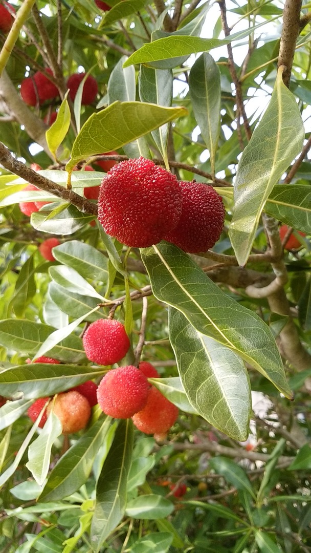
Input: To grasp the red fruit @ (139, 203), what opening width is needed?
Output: 0.9 in
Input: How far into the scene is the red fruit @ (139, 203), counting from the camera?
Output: 6.4 in
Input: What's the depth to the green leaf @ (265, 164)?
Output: 6.2 in
